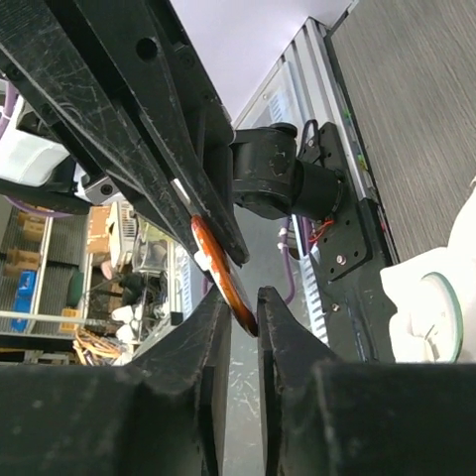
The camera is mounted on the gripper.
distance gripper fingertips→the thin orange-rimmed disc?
2.5 cm
